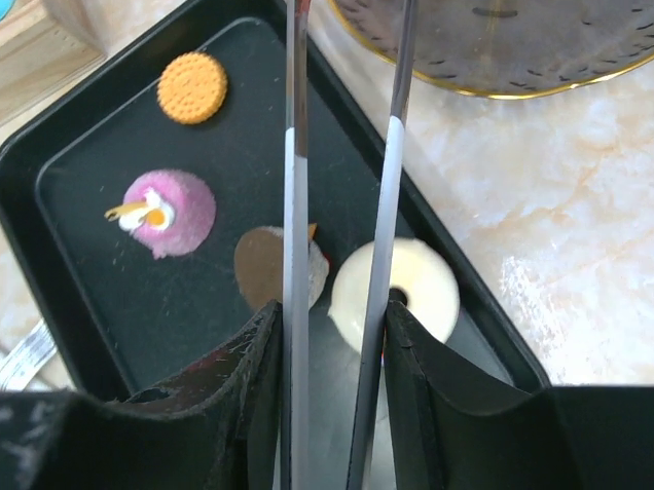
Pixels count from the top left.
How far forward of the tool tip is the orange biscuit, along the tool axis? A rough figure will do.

19 centimeters

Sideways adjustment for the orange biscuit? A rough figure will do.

10 centimeters left

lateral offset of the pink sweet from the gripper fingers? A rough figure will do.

10 centimeters left

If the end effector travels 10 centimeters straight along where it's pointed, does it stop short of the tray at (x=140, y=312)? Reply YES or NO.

NO

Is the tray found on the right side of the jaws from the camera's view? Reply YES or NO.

NO

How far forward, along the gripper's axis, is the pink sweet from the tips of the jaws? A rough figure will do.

12 centimeters

